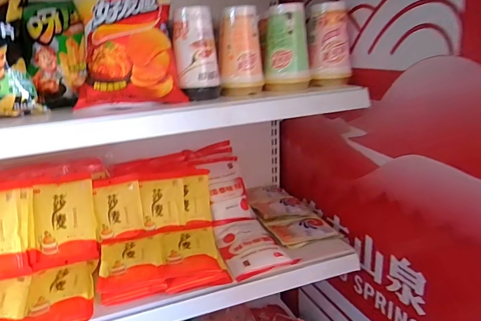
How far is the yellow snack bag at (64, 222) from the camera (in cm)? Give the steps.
Endpoints: (64, 175), (64, 265)
True span: about 16.8 cm
Span in pixels = 265 - 175 = 90 px
Focal length: about 360 px
Distance = focal length * true span / span in pixels = 360 * 16.8 / 90 = 67.2 cm
